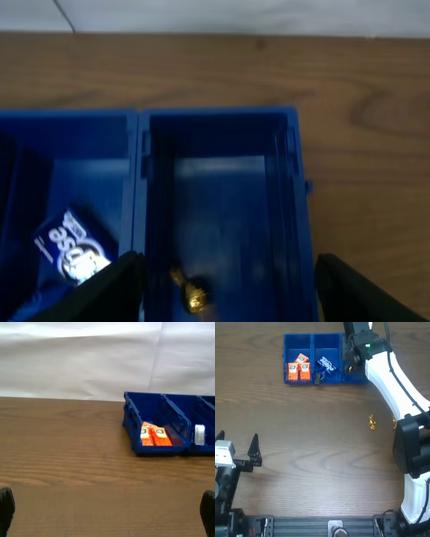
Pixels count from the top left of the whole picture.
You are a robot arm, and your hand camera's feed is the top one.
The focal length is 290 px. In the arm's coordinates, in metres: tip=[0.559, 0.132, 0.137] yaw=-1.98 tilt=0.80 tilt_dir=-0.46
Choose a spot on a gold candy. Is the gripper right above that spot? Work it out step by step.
Gold candy: at (189, 288)
Going straight down, the gripper lands at: (224, 253)
Gap right in the image ≈ -0.025 m
Gap up in the image ≈ -0.025 m
Image right, in the arm's axes = (cos(yaw), sin(yaw)) = (cos(-1.98), sin(-1.98)) = (-0.398, -0.917)
Image up, in the arm's axes = (-sin(yaw), cos(yaw)) = (0.917, -0.398)
Move = gap right · image right + gap up · image up = -0.025 · (-0.398, -0.917) + (-0.025) · (0.917, -0.398) = (-0.013, 0.033) m
Target = tip + move = (0.559, 0.132) + (-0.013, 0.033) = (0.546, 0.165) m
Length of the move = √((-0.013)² + 0.033²) = 0.035 m
Lined up (within 0.02 m)? 0.035 ≥ 0.02, so no
